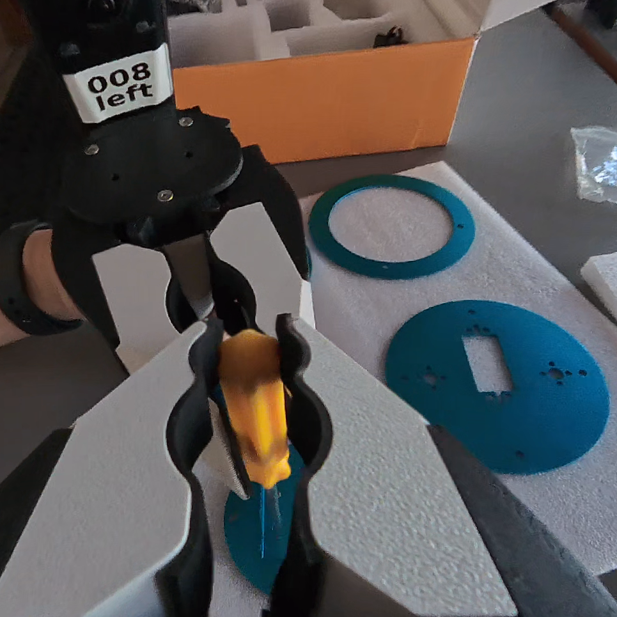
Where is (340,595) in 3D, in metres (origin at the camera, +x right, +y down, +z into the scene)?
(0.004, 0.039, 0.065)

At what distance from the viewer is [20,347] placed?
12.57 inches

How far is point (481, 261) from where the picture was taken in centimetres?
37.5

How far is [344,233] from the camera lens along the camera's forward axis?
1.294ft

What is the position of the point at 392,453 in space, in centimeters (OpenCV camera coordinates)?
(1.4, 2.6, 8.8)

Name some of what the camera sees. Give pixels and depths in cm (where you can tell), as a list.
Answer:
- blue ring [391,227]
- handle [257,406]: 13.9 cm
- disc [252,532]: 23.5 cm
- open orange box [321,101]: 42.9 cm
- blue oval plate [500,387]: 30.1 cm

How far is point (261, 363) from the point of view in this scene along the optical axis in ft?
0.434

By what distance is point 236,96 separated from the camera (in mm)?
412

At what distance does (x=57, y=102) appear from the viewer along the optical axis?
0.505 m

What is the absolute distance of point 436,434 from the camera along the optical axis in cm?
9.4

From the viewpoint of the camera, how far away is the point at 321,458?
3.44 inches
